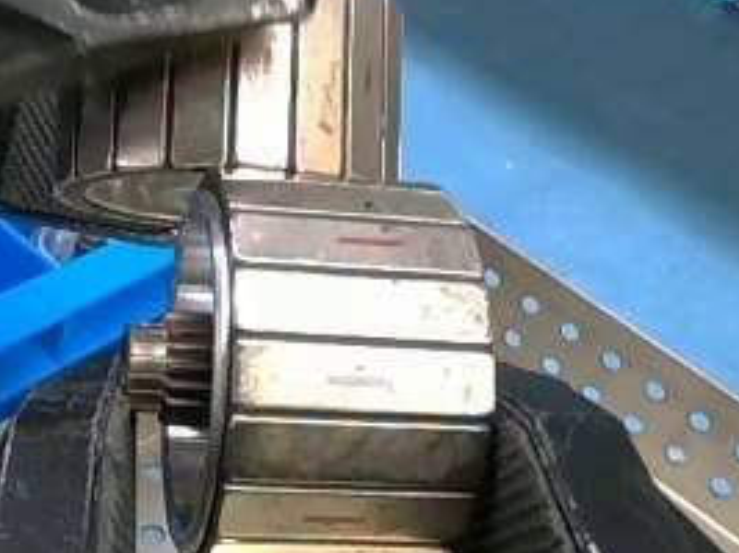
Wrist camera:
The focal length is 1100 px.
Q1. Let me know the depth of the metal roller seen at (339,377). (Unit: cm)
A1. Maybe 8.3 centimeters.

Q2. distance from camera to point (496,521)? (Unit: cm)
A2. 8.4 centimeters, roughly.

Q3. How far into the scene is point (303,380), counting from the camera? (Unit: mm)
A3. It's 82 millimeters away.

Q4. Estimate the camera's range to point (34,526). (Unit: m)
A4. Its depth is about 0.068 meters.

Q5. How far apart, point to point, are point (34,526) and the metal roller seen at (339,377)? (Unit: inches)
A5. Approximately 1.0 inches.

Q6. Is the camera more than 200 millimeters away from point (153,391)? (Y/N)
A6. N

